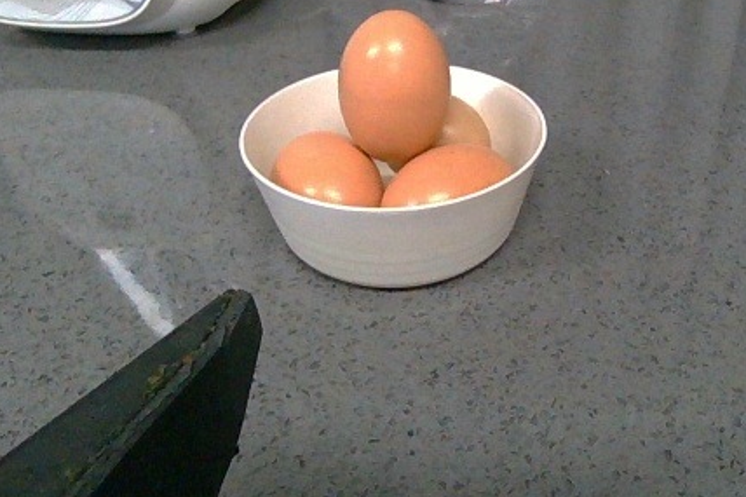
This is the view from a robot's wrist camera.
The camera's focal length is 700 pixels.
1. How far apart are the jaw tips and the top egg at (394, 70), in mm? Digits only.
164
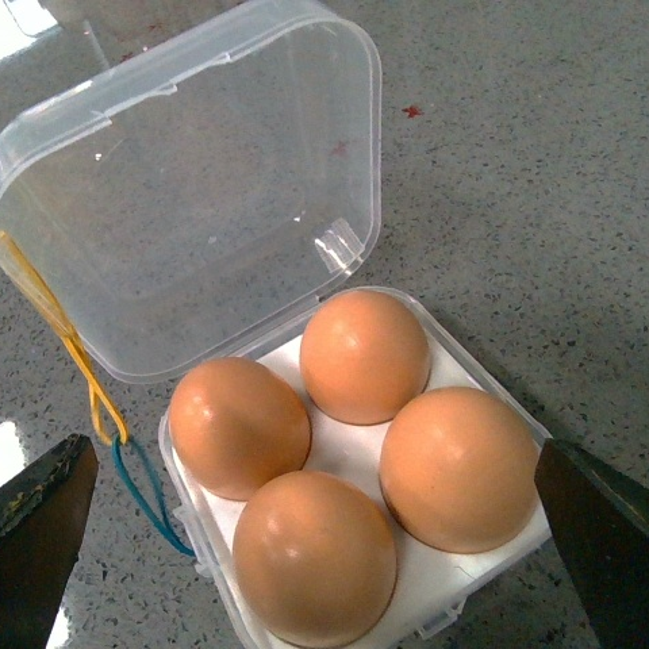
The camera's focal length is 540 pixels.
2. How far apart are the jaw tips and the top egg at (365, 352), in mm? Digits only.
61
